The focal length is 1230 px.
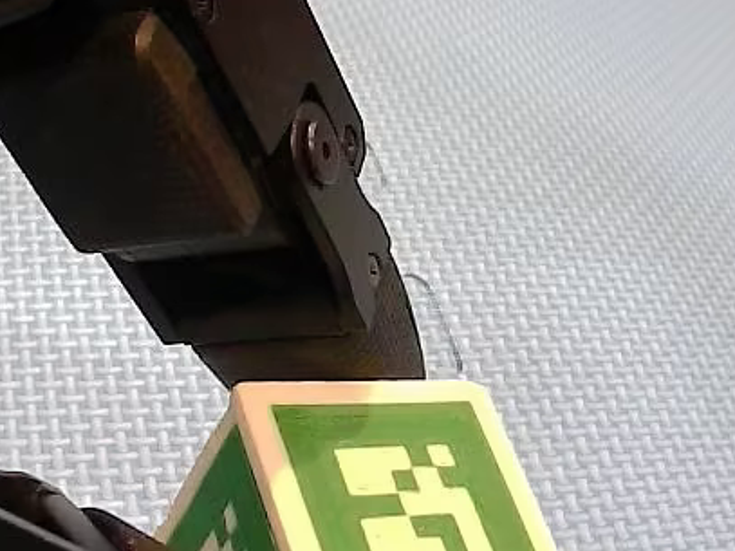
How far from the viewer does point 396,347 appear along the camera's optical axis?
150 millimetres

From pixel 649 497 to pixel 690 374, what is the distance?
48 millimetres

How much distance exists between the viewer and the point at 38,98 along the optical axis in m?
0.12

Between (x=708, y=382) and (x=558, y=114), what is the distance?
11.8 cm

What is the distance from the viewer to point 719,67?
44.8 centimetres

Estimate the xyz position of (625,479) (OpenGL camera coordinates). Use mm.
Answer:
(56, -43, -258)

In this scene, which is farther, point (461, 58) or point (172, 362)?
point (461, 58)

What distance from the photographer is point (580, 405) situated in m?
0.27

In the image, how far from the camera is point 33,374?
24.0 centimetres

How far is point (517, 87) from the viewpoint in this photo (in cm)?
38.7

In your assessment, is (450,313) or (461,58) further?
(461,58)

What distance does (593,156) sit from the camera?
364 mm

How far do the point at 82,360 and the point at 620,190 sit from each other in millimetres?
175

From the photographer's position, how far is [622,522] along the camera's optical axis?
9.75 inches

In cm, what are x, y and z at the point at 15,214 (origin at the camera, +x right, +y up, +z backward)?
(-8.1, 1.5, -27.9)

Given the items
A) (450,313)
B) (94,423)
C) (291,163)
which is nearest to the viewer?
(291,163)

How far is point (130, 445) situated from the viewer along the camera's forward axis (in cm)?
23.2

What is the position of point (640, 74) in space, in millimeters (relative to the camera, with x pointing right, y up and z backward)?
(98, 72, -421)

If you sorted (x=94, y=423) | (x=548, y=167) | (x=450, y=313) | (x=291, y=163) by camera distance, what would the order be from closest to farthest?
(x=291, y=163)
(x=94, y=423)
(x=450, y=313)
(x=548, y=167)

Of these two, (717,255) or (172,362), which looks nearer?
(172,362)

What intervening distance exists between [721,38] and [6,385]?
13.49 inches

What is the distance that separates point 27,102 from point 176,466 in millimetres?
125

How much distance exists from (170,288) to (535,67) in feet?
0.92
